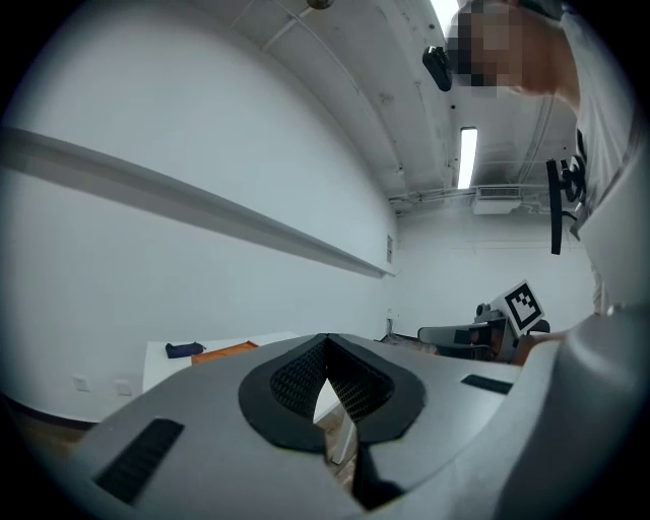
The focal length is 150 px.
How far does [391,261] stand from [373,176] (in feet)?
5.70

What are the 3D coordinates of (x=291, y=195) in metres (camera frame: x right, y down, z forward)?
(-0.251, -0.477, 1.069)

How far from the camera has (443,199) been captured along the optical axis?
268.5 centimetres

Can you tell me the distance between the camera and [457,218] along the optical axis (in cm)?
281.9

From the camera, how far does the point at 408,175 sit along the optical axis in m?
2.53

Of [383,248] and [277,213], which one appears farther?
[383,248]

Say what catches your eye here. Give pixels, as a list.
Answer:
- box (225, 351)

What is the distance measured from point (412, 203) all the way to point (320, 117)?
2.71 m

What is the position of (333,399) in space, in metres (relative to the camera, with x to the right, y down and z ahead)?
(0.024, 0.444, 0.386)

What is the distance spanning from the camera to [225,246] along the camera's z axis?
0.85m

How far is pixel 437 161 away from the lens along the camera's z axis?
2.04 meters

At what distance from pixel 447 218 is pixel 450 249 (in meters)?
0.74

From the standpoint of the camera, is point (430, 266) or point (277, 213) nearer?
point (277, 213)

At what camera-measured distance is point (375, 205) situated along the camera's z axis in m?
2.43

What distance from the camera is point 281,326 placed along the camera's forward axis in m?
1.17

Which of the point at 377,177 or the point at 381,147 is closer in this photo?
the point at 381,147

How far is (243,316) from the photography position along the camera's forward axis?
3.030 feet

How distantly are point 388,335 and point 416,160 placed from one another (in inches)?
141.30
